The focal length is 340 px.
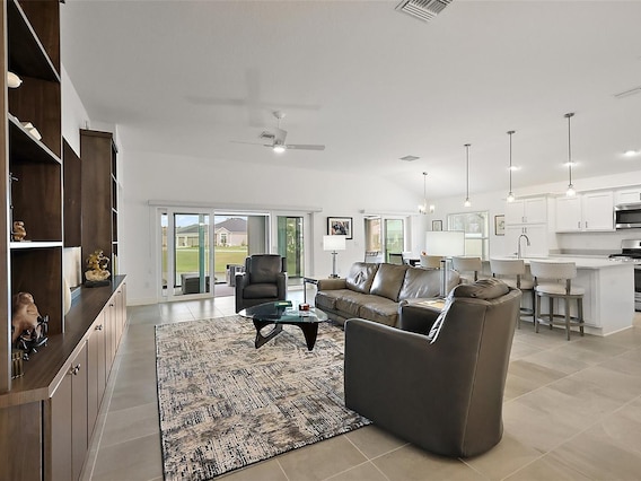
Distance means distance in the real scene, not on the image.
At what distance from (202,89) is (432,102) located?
110 inches

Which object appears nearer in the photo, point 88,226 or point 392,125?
point 88,226

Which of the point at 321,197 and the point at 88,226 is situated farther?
the point at 321,197

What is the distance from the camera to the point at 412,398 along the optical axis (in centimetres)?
195

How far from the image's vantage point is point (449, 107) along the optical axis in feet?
14.5

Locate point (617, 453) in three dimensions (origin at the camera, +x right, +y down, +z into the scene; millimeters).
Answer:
(1722, 1232, 1925)

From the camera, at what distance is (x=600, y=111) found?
4512 millimetres

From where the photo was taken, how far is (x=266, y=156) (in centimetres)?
697

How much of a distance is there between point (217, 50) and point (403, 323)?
2.89m

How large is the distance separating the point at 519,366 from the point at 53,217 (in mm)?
3896

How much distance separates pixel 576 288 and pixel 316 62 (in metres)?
4.17

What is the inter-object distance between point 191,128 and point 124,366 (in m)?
3.52

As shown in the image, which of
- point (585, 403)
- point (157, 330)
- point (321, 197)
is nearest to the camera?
point (585, 403)

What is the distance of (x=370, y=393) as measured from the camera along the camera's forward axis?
7.19ft

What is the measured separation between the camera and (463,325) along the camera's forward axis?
1749mm

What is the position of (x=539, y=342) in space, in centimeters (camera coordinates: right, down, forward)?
(261, 121, 396)

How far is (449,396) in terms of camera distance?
1.79 meters

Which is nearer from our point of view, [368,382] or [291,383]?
[368,382]

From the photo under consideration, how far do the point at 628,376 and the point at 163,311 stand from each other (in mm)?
6127

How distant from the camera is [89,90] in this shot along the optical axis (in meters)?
3.88

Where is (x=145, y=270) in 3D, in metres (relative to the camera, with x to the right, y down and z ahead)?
(-3.39, 0.58, 6.52)

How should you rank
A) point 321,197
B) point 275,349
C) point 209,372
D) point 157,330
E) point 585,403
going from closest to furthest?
point 585,403
point 209,372
point 275,349
point 157,330
point 321,197

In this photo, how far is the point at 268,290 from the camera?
5356 mm
